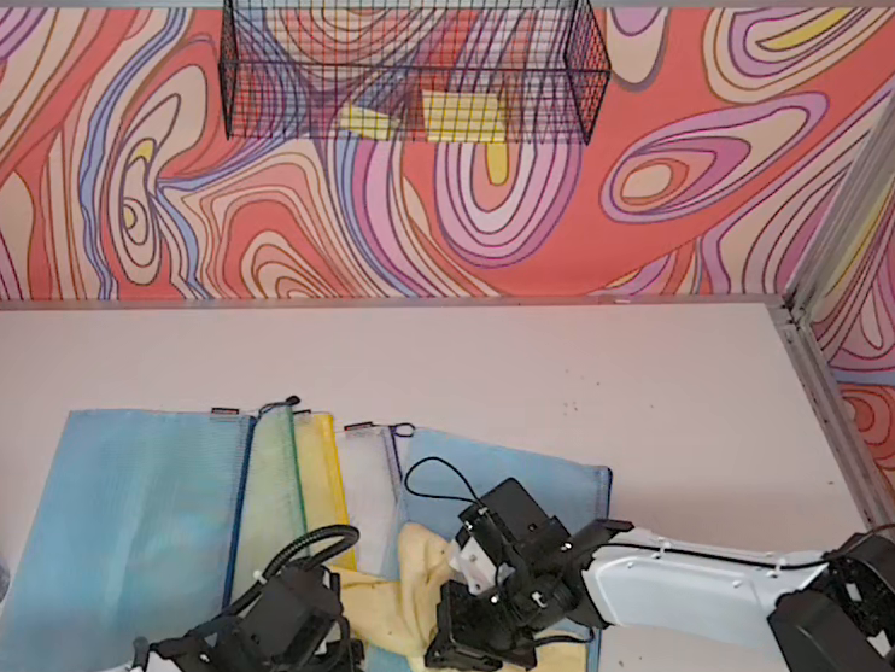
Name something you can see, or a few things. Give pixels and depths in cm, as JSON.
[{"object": "blue document bag", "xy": [134, 524], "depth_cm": 101.3}, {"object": "yellow sponge in basket", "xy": [466, 114], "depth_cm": 93.2}]
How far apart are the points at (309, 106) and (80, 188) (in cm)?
31.6
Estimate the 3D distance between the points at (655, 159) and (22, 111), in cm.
77.2
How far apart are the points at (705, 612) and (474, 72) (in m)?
0.687
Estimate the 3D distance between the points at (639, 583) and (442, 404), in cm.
51.4
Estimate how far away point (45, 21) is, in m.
0.961
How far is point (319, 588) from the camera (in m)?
0.723
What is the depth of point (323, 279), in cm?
124.3
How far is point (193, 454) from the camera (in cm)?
106.0
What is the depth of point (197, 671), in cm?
63.6
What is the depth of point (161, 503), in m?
1.023
